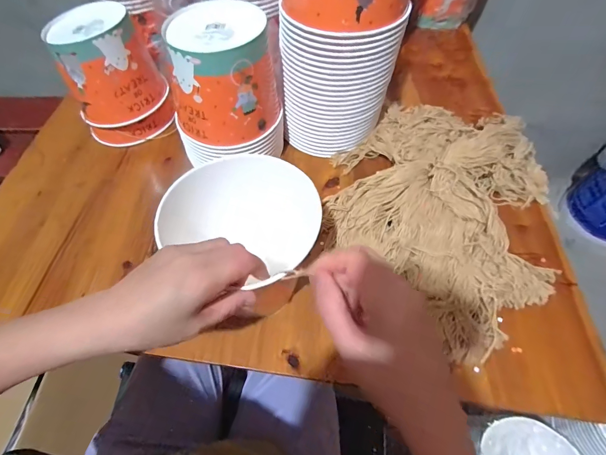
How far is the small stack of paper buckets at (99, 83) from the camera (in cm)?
55.7
